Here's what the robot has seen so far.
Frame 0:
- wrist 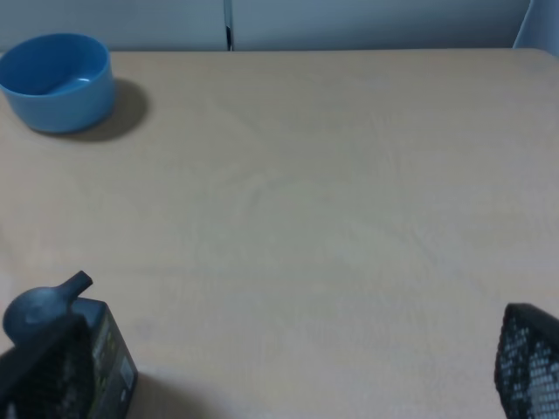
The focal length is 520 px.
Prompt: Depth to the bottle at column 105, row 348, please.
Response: Estimated at 31.1 centimetres.

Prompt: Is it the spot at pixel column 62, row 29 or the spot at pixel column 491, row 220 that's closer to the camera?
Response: The spot at pixel column 491, row 220, I think.

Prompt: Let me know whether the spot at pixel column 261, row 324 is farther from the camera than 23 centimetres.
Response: Yes

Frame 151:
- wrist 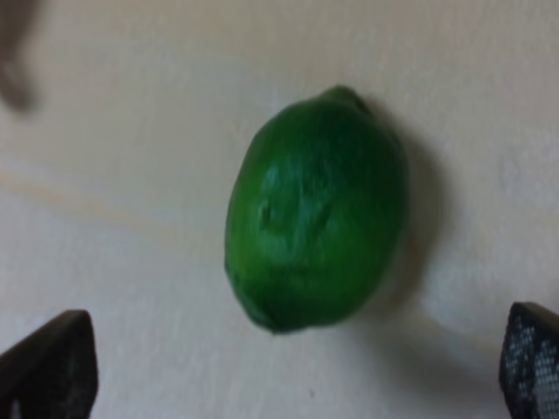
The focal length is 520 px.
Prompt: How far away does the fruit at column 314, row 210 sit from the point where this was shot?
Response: Close to 15.9 centimetres.

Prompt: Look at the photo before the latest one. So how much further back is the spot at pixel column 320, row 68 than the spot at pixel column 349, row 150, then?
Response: 9.1 centimetres.

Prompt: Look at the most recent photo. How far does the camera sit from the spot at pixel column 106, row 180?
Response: I'd estimate 23.3 centimetres.

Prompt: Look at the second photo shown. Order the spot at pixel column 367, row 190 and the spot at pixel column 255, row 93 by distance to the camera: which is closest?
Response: The closer one is the spot at pixel column 367, row 190.

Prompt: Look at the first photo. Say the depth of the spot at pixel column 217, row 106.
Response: The camera is 58.5 centimetres from the spot at pixel column 217, row 106.

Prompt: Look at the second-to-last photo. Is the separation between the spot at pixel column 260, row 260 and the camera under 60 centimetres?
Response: Yes

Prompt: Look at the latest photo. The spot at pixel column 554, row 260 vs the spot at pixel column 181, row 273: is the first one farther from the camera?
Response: No

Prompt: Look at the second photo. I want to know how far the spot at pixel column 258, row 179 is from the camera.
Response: Roughly 16.7 centimetres.

